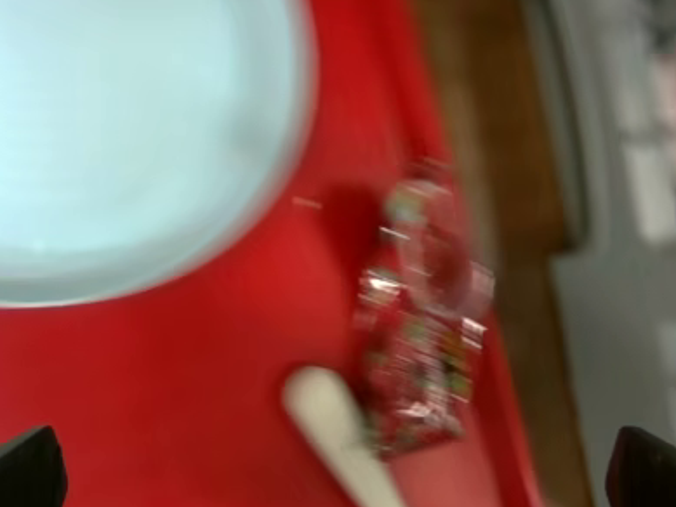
The range from the camera to point (360, 405) is 10 in.
Along the camera's viewing axis, point (414, 469) is 10 in out.
The image puts point (603, 141) at a depth of 11 in.
Between point (536, 125) and point (331, 146), the one lying at greater depth is point (536, 125).
Point (294, 250) sits 9 in from the camera.
Taking depth into account, point (331, 146) and point (414, 469) are 6 in apart.
The range from the camera to point (510, 263) is 11 in.
